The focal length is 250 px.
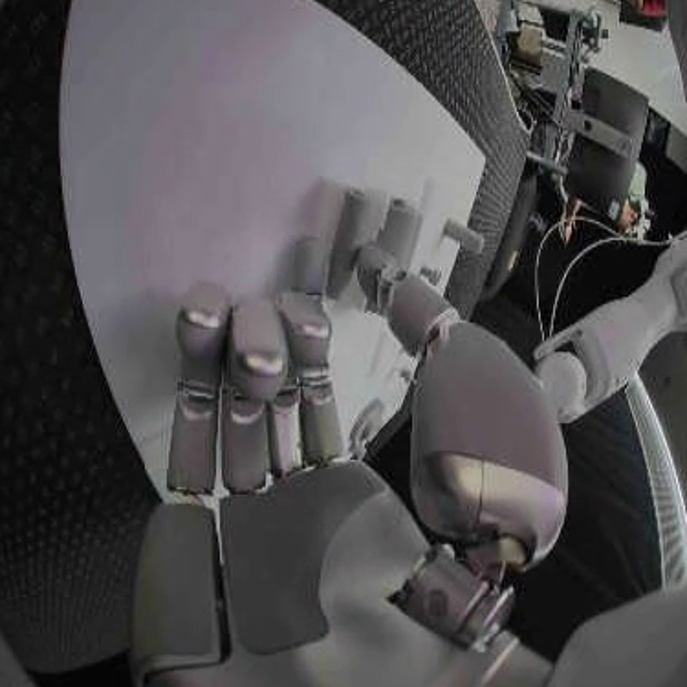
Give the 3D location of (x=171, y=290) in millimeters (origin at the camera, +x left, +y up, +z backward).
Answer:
(73, 17, -88)

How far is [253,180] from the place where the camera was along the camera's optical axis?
3.67 inches

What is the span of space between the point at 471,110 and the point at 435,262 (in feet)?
0.489

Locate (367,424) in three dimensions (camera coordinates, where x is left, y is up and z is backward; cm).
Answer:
(-3.1, -8.4, -31.4)

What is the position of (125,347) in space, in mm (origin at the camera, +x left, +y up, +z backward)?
(94, -3, -82)

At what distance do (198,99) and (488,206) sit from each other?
449 mm

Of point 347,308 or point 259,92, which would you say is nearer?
point 259,92

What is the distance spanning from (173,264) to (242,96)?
6.2 cm

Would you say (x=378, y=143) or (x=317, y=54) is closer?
(x=317, y=54)

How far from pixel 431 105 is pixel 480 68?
0.126 metres

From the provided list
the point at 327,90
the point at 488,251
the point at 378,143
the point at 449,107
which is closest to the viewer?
the point at 327,90

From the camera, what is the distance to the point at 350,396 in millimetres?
263

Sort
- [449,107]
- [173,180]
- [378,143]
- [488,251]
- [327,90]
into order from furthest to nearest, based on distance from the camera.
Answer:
[488,251]
[449,107]
[378,143]
[327,90]
[173,180]

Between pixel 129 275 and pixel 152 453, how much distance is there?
87 mm

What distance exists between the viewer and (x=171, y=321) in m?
0.095

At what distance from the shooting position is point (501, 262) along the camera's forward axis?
124.8 centimetres

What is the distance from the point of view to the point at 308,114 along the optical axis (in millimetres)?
94

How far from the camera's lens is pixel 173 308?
0.093 m

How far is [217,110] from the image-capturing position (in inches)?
2.71

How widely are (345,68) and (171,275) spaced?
11.5 centimetres

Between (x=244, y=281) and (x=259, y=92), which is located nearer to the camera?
(x=259, y=92)

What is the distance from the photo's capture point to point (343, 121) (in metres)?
0.108

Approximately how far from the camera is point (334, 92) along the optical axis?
0.318 feet
